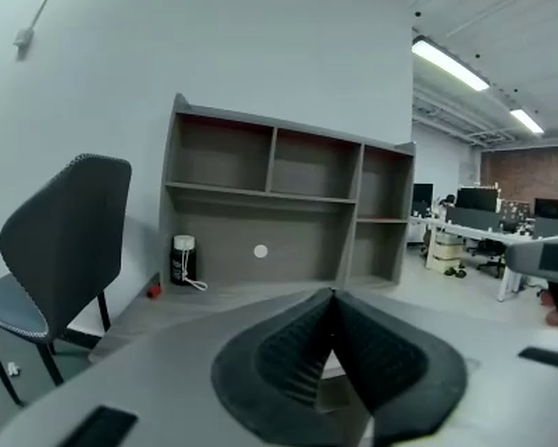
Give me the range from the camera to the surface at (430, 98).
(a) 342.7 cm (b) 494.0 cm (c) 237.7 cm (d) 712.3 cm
c
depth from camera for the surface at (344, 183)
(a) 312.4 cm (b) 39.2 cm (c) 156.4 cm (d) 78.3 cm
d
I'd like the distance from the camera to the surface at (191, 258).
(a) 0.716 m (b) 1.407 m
a
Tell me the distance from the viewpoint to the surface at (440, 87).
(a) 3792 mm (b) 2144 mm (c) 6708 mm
b
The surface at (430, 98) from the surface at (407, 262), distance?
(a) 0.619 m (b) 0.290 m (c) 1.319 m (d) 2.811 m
d
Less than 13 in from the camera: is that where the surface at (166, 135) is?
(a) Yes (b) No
b
